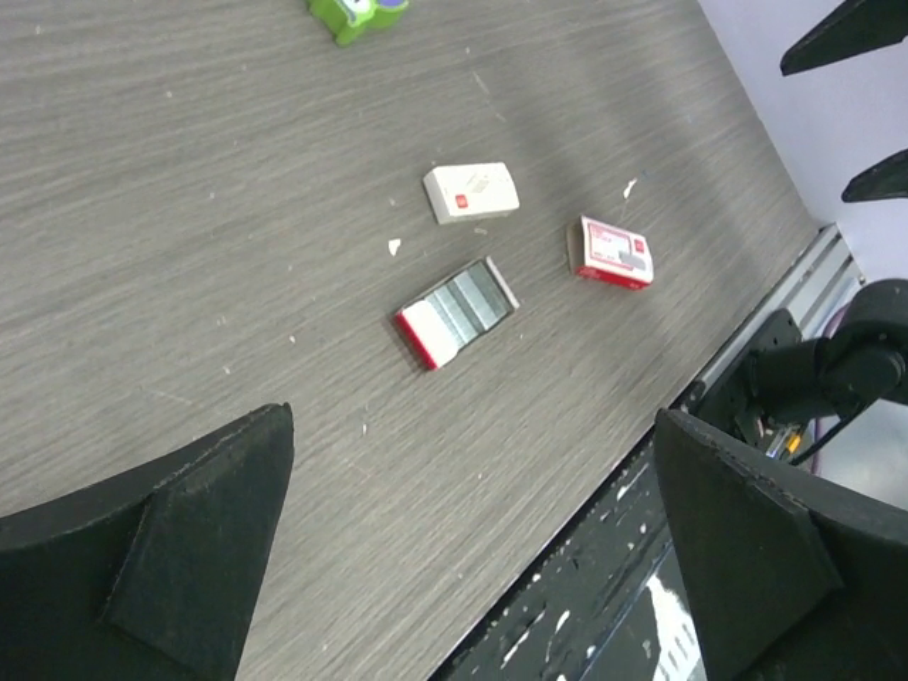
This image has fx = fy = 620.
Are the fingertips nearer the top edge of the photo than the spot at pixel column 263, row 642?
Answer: yes
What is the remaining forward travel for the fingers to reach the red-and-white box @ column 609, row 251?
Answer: 0.242 meters
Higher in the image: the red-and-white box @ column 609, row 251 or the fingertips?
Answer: the red-and-white box @ column 609, row 251
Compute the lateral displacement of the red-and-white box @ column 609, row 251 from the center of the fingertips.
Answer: right 0.091 meters
